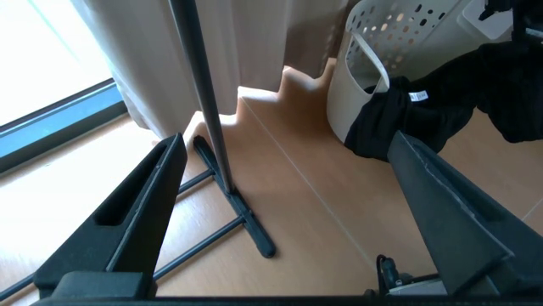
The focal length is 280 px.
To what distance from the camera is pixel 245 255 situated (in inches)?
28.74

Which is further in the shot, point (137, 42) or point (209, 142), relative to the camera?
point (209, 142)

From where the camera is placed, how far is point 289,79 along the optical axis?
100.3 cm

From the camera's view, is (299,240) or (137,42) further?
(299,240)

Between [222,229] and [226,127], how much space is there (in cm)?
33.2

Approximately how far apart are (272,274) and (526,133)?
2.184ft

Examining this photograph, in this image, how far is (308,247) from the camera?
2.446ft

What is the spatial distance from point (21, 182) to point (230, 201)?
624 mm

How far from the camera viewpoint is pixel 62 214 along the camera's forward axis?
0.764m

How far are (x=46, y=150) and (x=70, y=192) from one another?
16.3 cm

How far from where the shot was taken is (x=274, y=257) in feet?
2.400

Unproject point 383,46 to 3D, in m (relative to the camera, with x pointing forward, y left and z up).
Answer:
(0.877, -0.365, 0.337)

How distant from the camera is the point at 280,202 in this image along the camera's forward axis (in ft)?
2.622

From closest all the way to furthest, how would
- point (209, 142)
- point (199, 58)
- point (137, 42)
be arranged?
point (199, 58) → point (137, 42) → point (209, 142)

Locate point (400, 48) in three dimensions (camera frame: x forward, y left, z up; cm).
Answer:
(87.7, -42.0, 33.0)

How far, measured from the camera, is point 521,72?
22.65 inches

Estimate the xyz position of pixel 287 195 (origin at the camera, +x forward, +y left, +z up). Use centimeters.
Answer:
(81.0, -5.4, -12.6)

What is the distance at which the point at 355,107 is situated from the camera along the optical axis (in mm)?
666

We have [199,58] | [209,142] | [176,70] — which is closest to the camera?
[199,58]

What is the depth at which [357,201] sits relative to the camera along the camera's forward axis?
81.4 centimetres

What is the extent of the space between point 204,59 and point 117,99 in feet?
2.256

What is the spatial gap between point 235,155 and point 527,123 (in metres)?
0.715
